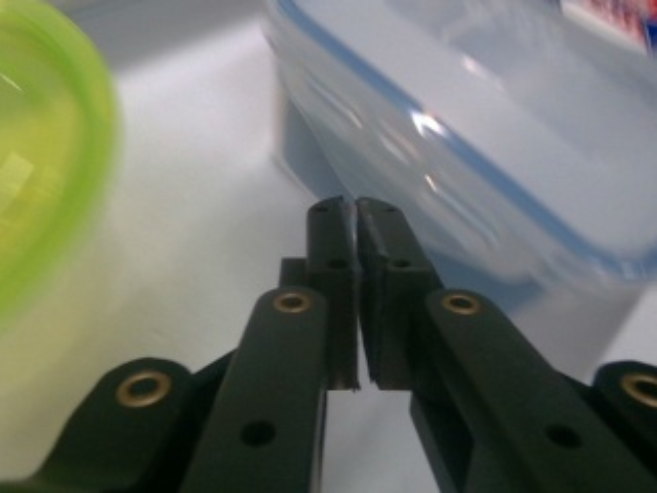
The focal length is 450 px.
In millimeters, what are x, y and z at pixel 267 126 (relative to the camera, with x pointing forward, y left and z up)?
(190, 26, 51)

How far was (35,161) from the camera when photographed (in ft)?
0.518

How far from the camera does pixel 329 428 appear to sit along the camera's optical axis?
0.134 meters

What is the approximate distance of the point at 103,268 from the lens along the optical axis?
0.148 metres

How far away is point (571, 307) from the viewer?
0.560ft

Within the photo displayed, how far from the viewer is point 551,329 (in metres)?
0.164

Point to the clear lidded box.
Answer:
[512, 132]

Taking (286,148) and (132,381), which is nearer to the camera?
(132,381)

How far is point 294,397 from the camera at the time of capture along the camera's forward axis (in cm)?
5.6

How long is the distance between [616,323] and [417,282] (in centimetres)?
12.8

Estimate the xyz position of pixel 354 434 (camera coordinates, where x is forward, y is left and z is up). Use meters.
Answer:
(0.134, -0.008, -0.057)

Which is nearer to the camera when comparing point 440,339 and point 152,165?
point 440,339

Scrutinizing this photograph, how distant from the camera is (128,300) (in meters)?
0.144

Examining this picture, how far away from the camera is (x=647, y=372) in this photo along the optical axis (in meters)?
0.063

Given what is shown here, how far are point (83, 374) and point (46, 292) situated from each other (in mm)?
31

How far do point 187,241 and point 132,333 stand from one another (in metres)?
0.037

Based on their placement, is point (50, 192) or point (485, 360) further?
point (50, 192)

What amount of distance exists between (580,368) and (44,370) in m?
0.175
